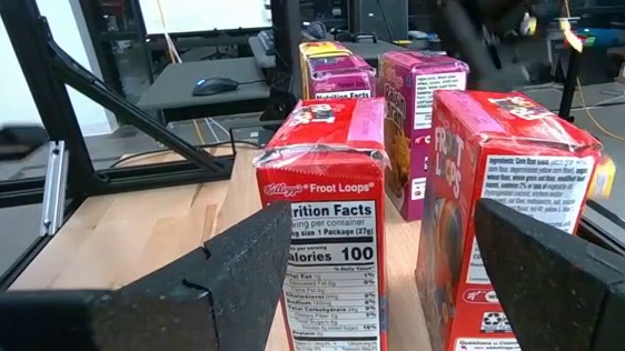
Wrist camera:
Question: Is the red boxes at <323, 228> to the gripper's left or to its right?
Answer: Left

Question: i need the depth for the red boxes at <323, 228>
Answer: 0.123 m

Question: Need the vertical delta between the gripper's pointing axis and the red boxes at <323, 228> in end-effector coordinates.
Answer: 0.012 m down

